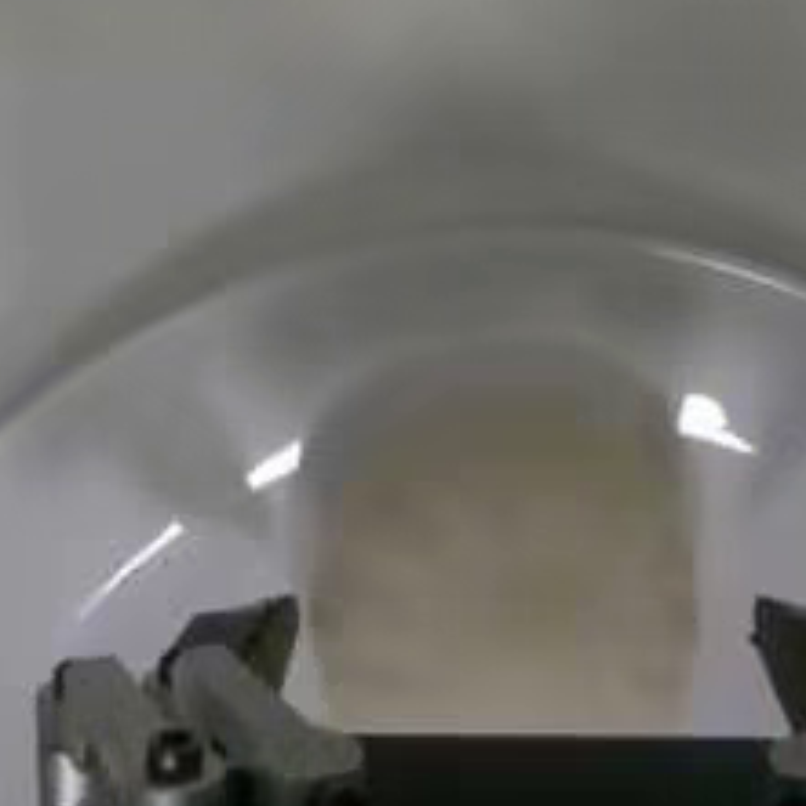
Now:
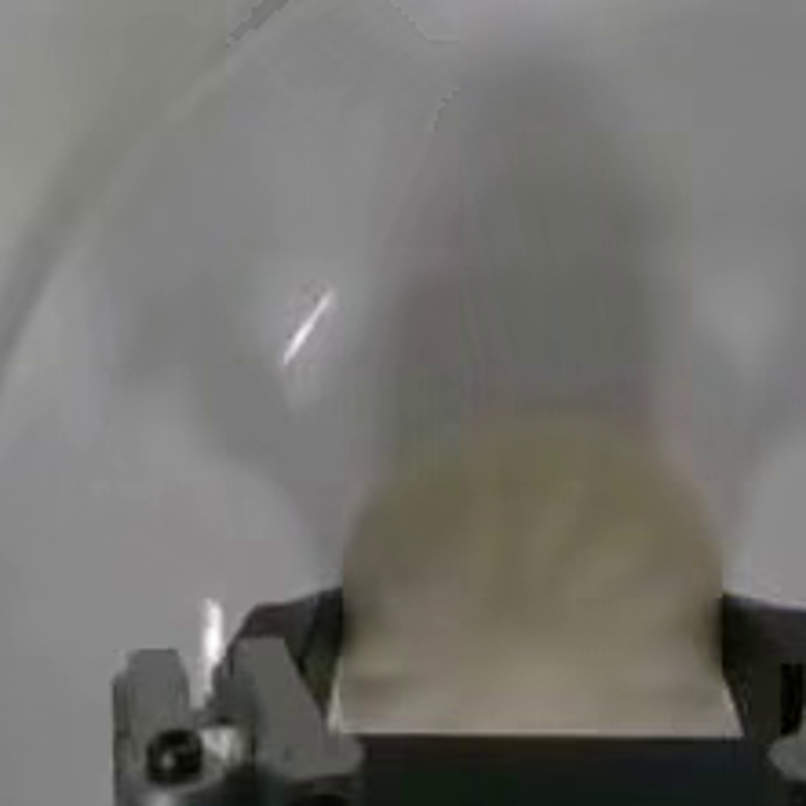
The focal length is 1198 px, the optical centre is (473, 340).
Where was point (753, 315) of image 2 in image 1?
[548, 669]
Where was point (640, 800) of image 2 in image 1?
on the gripper
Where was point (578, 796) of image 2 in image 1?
on the gripper
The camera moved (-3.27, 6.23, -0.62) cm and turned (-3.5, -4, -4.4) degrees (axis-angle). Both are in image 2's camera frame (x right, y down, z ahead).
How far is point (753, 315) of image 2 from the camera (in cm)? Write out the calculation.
In image 1: (548, 669)
Lens distortion: small
With the camera's turn undone = (548, 669) rotated by (3.5, 4, 4.4) degrees = (608, 601)
Parallax in y = 601 - 315 = 286 px
Pixels from centre = 601 - 340 = 261 px
Depth = (focal length × move down - pixels from centre × move ahead) / parallax = (1198 × 6.23 - 261 × (-0.62)) / 286 = (7463.54 - (-161.82)) / 286 = 7625.36 / 286 = 26.7 cm
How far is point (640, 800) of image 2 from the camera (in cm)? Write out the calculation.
In image 1: it moves with the camera, so can't triangulate
Depth by eye ≈ 15.0 cm
